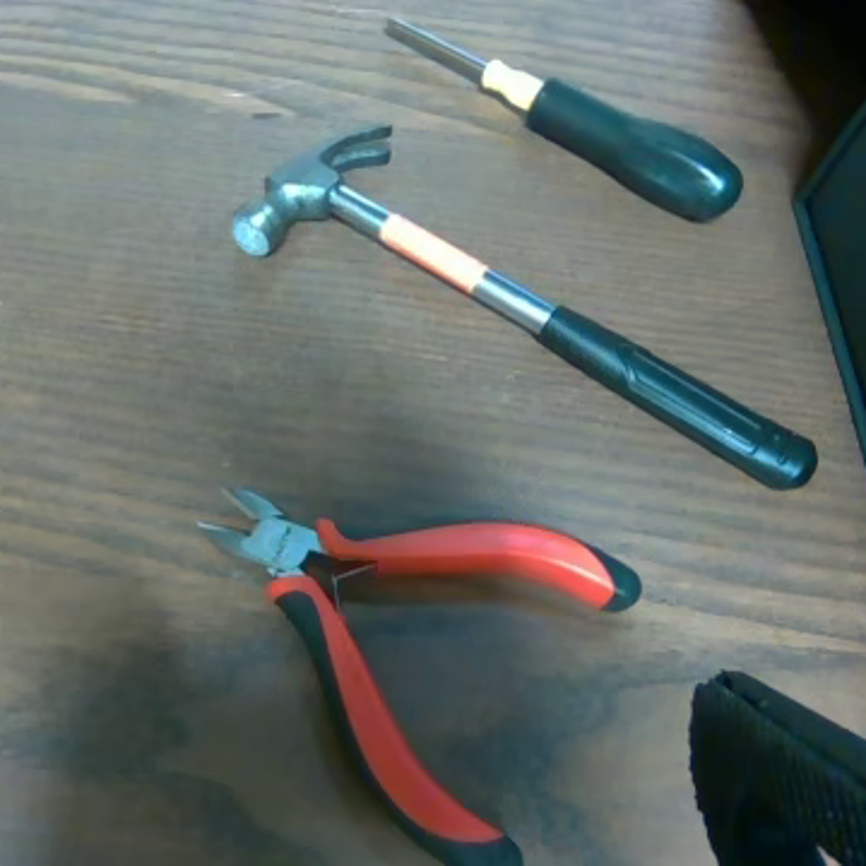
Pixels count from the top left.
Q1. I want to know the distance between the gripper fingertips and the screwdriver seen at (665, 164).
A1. 234 millimeters

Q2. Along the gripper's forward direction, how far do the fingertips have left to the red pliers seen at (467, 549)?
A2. 90 millimeters

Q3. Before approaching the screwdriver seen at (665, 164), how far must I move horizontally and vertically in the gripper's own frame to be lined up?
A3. right: 115 millimeters; up: 39 millimeters

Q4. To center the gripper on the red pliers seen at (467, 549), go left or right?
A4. right

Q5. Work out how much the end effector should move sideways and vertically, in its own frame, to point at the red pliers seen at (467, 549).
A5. right: 38 millimeters; down: 38 millimeters

